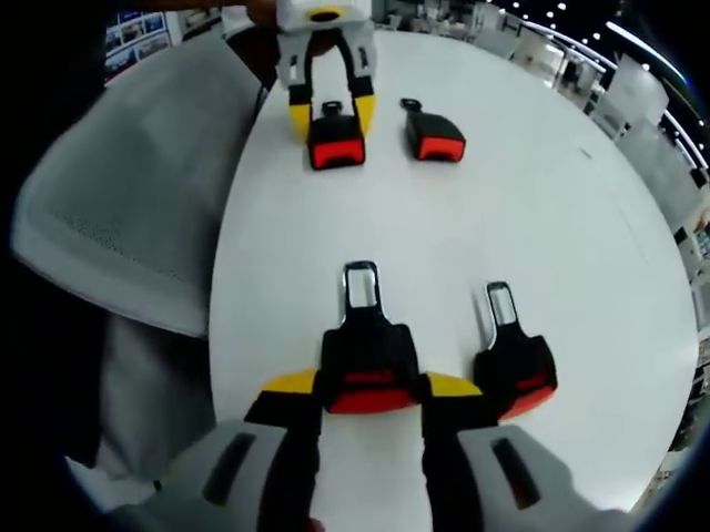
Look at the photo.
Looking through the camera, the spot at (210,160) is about 205 mm away.
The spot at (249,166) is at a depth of 210 mm.
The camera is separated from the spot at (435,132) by 182 mm.
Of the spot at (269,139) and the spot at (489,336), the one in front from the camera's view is the spot at (489,336).
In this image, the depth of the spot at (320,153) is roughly 182 mm.
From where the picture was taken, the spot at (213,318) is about 142 mm away.
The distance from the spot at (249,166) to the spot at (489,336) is 267 mm.
